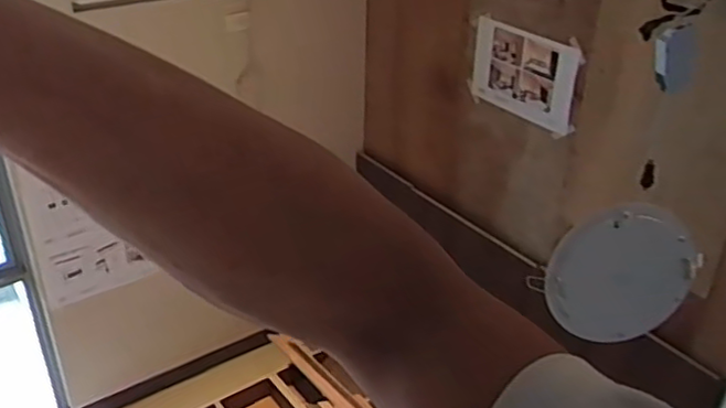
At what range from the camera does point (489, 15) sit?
2.707 m

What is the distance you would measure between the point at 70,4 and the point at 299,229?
2.487m

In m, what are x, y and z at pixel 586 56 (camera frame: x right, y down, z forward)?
(0.735, -0.485, 2.372)

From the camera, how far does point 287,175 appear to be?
305mm

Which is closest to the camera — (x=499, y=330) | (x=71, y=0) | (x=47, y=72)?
(x=47, y=72)

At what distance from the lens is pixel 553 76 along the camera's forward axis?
2533mm

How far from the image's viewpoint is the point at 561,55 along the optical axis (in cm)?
246.6

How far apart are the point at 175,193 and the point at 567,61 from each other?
2.358m

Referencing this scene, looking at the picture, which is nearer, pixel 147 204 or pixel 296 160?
pixel 147 204

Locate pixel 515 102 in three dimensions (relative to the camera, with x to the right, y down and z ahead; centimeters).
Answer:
(57.2, -38.2, 269.6)

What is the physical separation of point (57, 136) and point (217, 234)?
70mm

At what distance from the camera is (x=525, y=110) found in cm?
268.3

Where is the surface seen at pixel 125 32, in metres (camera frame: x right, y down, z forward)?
(-0.899, -0.649, 2.726)

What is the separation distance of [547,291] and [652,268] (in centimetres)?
11.2

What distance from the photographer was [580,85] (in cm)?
244.5

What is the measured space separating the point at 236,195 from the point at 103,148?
5.4 centimetres

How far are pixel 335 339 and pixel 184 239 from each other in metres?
0.084

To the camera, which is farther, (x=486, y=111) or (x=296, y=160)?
(x=486, y=111)

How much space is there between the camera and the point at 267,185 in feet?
0.980

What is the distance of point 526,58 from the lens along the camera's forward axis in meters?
2.614

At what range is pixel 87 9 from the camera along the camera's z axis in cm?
254.8

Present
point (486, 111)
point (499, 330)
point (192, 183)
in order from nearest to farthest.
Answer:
point (192, 183), point (499, 330), point (486, 111)

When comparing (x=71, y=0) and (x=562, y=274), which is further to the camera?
(x=71, y=0)
